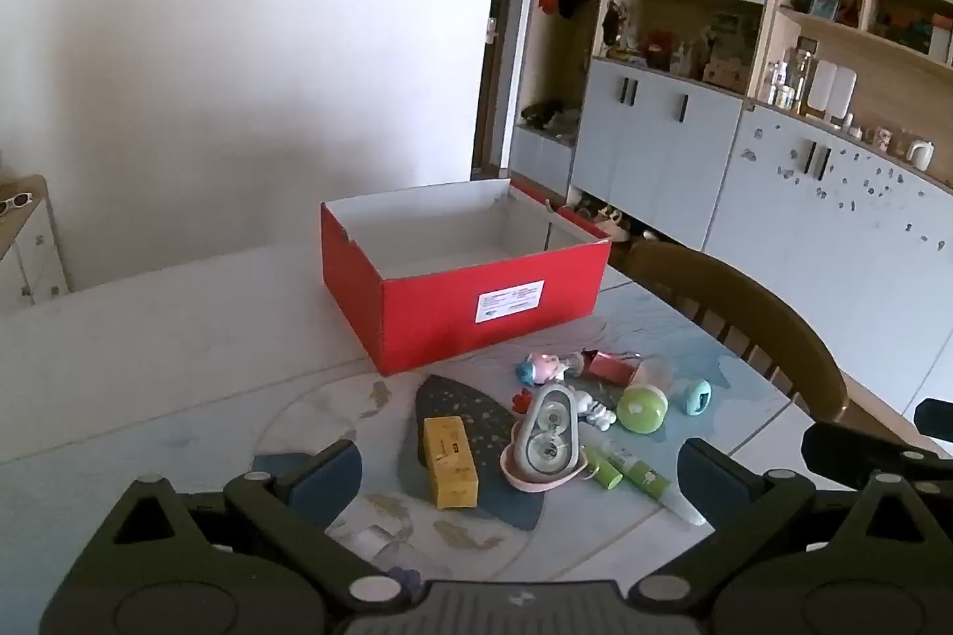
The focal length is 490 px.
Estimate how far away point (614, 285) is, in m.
0.700
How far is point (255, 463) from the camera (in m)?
0.361
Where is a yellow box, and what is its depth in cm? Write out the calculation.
Pixel: (450, 462)
Endpoints: (428, 467), (473, 458)
Apparent span = sqrt((473 - 428)^2 + (467 - 458)^2) = 46 px
Real span ≈ 3.6 cm
Depth = focal length * real span / apparent span = 490 * 3.6 / 46 = 38.3 cm
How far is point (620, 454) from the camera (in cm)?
40.8
